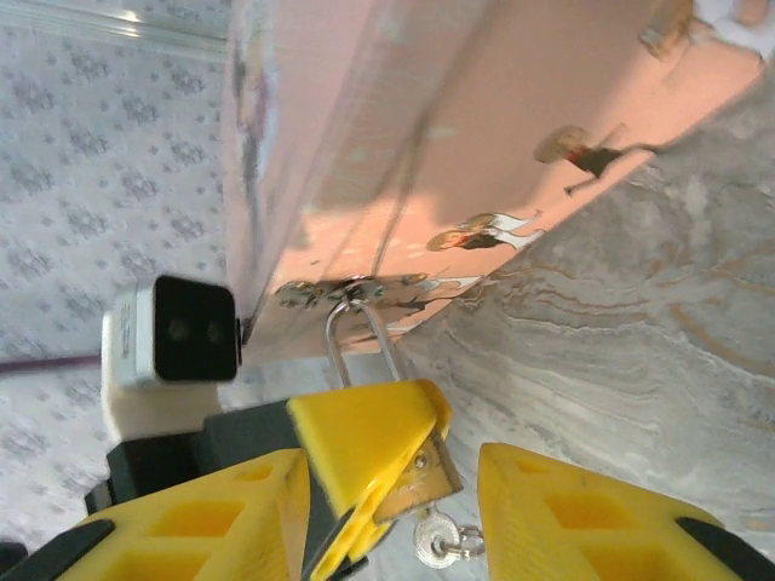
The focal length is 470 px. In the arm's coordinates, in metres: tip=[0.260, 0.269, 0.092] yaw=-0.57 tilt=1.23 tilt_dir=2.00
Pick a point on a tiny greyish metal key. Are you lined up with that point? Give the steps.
Tiny greyish metal key: pixel (436, 540)
Where the gripper would land if lowered straight down: (658, 433)
Gap right in the image ≈ -0.019 m
Gap up in the image ≈ -0.025 m
Image right, in the arm's axes = (cos(yaw), sin(yaw)) = (cos(-0.57), sin(-0.57)) = (0.842, -0.540)
Image up, in the arm's axes = (-sin(yaw), cos(yaw)) = (0.540, 0.842)
Move = gap right × image right + gap up × image up = -0.019 × (0.842, -0.540) + (-0.025) × (0.540, 0.842) = (-0.029, -0.011) m
Goal = tip + move = (0.260, 0.269) + (-0.029, -0.011) = (0.231, 0.258) m
Length of the move = √((-0.029)² + (-0.011)²) = 0.031 m
Lined up (within 0.02 m)? 0.031 ≥ 0.02, so no
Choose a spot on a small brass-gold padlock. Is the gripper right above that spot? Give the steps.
Small brass-gold padlock: pixel (418, 478)
Where the gripper would land if lowered straight down: (658, 433)
Gap right in the image ≈ -0.037 m
Gap up in the image ≈ -0.015 m
Image right, in the arm's axes = (cos(yaw), sin(yaw)) = (cos(-0.57), sin(-0.57)) = (0.842, -0.540)
Image up, in the arm's axes = (-sin(yaw), cos(yaw)) = (0.540, 0.842)
Move = gap right × image right + gap up × image up = -0.037 × (0.842, -0.540) + (-0.015) × (0.540, 0.842) = (-0.039, 0.007) m
Goal = tip + move = (0.260, 0.269) + (-0.039, 0.007) = (0.221, 0.276) m
Length of the move = √((-0.039)² + 0.007²) = 0.040 m
Lined up (within 0.02 m)? 0.040 ≥ 0.02, so no
